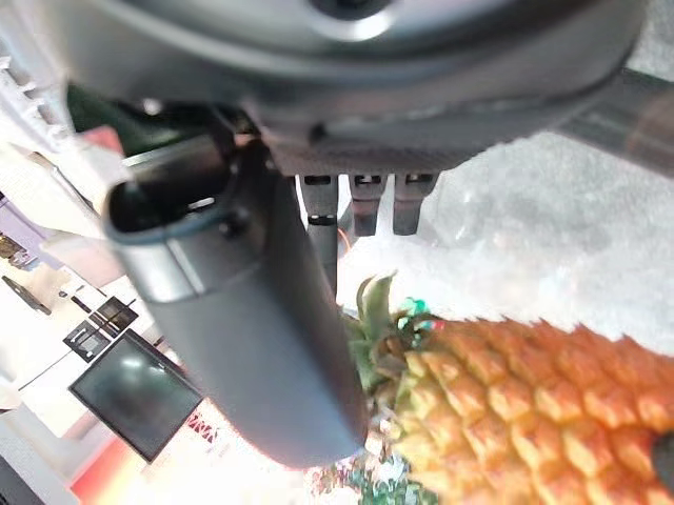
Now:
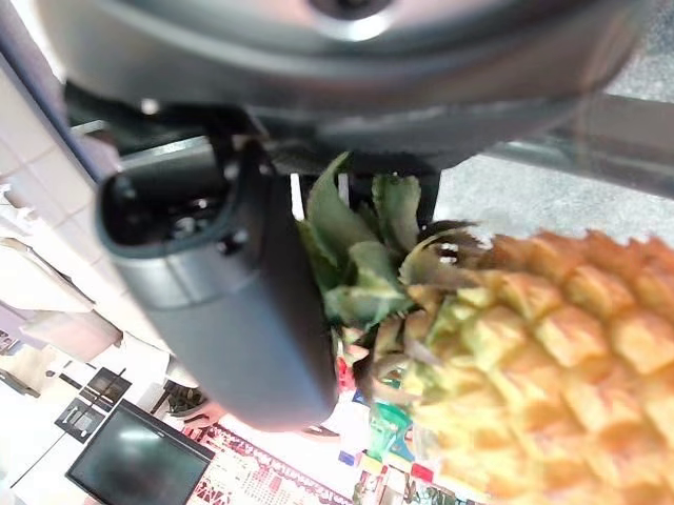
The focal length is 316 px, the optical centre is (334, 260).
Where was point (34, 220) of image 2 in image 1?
[63, 139]
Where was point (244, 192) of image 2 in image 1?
on the gripper
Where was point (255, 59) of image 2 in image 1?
on the gripper
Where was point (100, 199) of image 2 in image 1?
on the gripper
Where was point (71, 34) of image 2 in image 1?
on the gripper
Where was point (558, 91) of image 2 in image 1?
on the gripper
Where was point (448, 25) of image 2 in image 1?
on the gripper
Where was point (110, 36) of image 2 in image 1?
on the gripper
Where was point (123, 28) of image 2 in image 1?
on the gripper
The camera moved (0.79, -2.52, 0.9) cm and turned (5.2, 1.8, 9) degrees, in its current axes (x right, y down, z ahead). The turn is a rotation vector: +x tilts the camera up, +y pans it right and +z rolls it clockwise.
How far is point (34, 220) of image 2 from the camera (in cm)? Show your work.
In image 1: (63, 139)
Lens distortion: small
Corrected for the turn = (63, 139) rotated by (-5.2, -1.8, -9) degrees = (39, 212)
Disparity in y = 212 - 220 = -8 px, too small to triangulate
Depth by eye ≈ 108.4 cm
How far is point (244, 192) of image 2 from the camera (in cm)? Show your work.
In image 1: it moves with the camera, so can't triangulate
Depth by eye ≈ 5.7 cm
